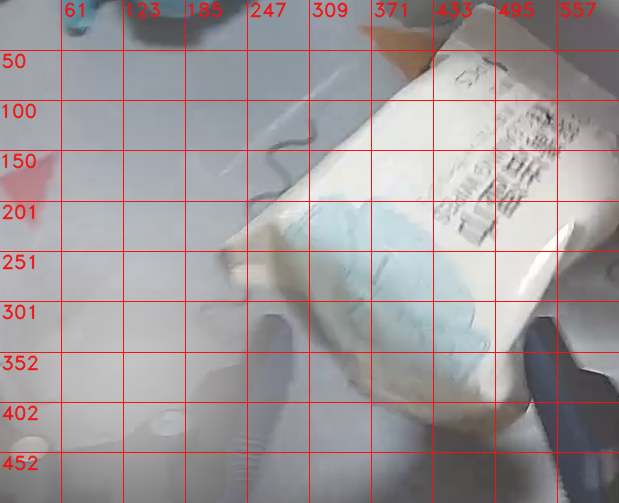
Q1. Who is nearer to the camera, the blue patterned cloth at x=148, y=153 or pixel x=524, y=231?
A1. pixel x=524, y=231

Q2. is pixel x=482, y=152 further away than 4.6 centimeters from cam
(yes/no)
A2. yes

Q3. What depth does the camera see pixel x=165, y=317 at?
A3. 13.8 centimeters

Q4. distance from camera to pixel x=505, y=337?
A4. 9.5 centimeters

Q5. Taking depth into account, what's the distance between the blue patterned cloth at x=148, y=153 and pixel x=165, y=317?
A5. 5.0 centimeters

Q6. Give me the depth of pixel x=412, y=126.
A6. 10.9 centimeters

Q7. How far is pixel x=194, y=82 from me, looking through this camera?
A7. 15.4 centimeters

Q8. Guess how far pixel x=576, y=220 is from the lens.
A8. 10.2 centimeters

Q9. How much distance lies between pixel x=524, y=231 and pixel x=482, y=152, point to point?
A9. 2.1 centimeters

